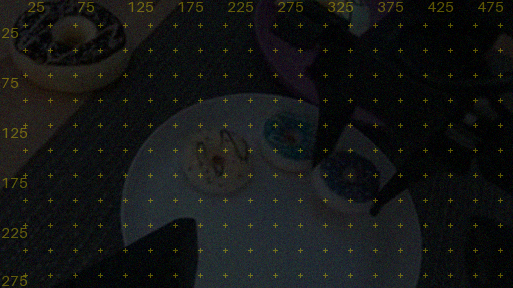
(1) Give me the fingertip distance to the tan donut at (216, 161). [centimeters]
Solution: 23.2 cm
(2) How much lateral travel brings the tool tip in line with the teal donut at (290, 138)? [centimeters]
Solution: 1.1 cm left
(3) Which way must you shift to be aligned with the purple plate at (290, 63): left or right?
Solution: left
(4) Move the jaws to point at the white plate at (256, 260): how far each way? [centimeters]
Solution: 3.2 cm left, 11.4 cm down
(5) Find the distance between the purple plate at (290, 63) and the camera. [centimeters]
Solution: 42.7 cm
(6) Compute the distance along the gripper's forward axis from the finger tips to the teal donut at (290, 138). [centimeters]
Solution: 24.8 cm
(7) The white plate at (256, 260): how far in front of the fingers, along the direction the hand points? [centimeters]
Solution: 17.8 cm
